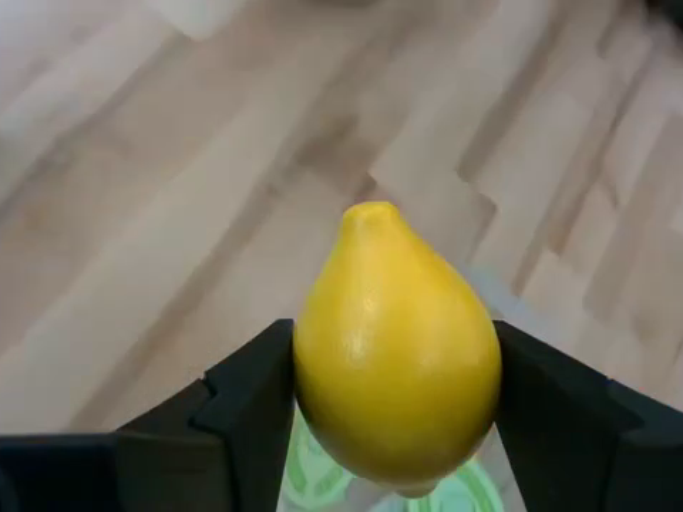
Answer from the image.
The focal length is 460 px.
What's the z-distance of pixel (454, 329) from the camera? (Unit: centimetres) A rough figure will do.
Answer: 9
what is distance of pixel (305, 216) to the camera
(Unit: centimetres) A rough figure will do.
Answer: 31
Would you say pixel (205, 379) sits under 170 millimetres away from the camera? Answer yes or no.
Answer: yes
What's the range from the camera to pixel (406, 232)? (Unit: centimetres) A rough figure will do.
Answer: 11
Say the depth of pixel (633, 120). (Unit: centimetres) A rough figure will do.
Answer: 41
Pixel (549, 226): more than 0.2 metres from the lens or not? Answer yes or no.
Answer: yes
